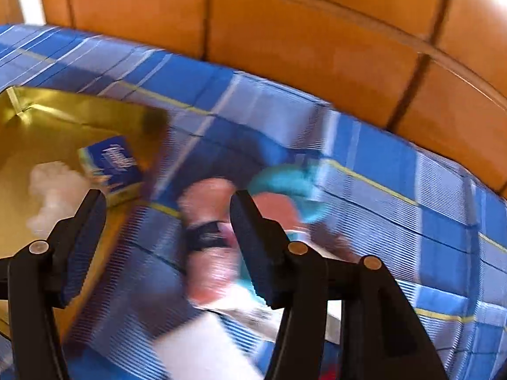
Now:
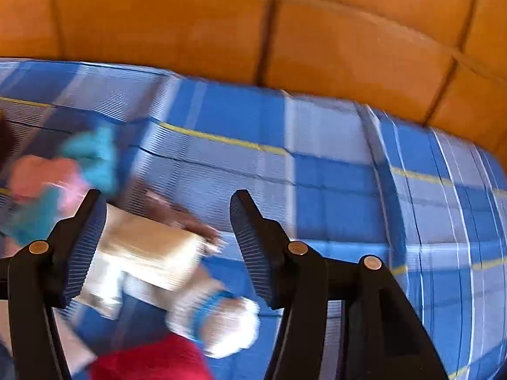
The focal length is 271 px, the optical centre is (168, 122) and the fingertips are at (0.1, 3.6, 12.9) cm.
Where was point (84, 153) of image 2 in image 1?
[297, 190]
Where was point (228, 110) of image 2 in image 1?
[377, 155]
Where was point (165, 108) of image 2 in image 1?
[330, 144]
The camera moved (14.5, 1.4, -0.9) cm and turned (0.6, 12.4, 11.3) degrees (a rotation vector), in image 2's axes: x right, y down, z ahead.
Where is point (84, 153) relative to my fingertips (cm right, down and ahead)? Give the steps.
Same point in image 1: (297, 190)
Lens distortion: too large to triangulate
Depth ≈ 23.4 cm
Right of the camera ≈ -7.5 cm
Down from the camera ≈ 2.8 cm
From the fingertips = (right, down, depth) - fingertips = (-7.5, 2.8, 23.4) - (0.1, 3.6, 12.9) = (-7.6, -0.8, 10.5) cm
Is that point where the fingertips would close? no
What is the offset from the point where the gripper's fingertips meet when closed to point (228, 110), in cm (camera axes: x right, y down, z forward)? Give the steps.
Same point in image 1: (377, 155)
Lens distortion: too large to triangulate
Depth ≈ 36.0 cm
Right of the camera = (x - centre x) * depth / focal length = (228 - 168) * 36.0 / 271 = 8.0 cm
Down from the camera = (y - centre y) * depth / focal length = (110 - 122) * 36.0 / 271 = -1.6 cm
From the fingertips = (right, down, depth) - fingertips = (8.0, -1.6, 36.0) - (0.1, 3.6, 12.9) = (7.9, -5.2, 23.1) cm
Is that point where the fingertips would close? no
